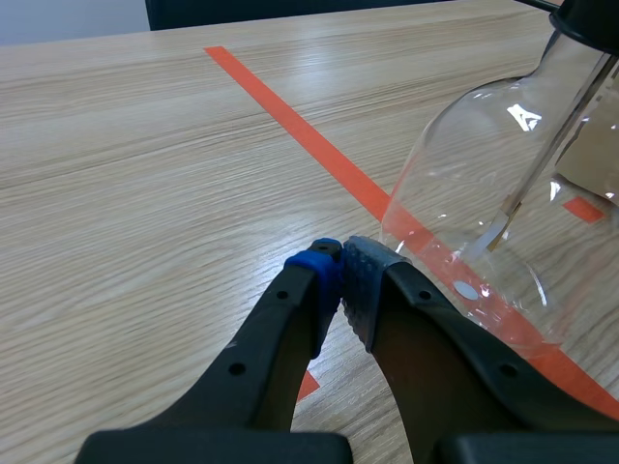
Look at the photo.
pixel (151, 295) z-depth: 16.7 cm
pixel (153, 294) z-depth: 16.8 cm
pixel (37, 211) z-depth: 19.6 cm
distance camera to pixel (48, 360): 14.4 cm
